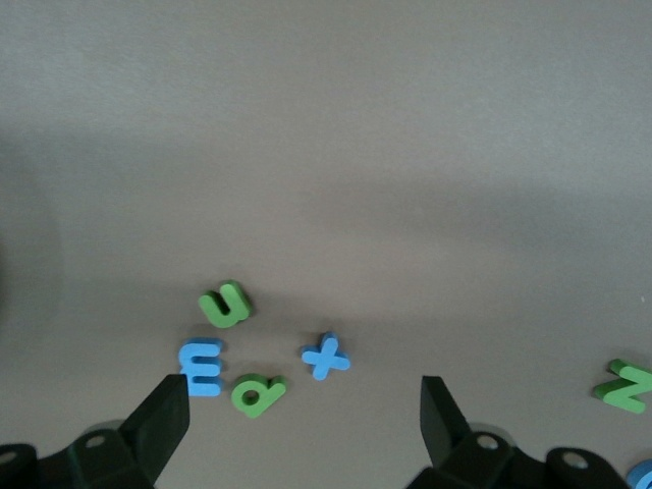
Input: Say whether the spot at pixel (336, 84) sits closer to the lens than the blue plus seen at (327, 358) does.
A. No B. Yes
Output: B
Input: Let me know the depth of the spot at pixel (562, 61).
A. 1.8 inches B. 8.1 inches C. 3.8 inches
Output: B
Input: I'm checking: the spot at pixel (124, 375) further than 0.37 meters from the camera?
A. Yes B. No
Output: B
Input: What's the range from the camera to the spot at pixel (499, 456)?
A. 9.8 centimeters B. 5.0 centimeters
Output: A
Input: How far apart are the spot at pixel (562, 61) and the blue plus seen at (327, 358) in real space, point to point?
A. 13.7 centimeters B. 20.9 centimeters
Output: B
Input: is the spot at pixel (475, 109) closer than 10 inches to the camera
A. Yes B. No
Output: A
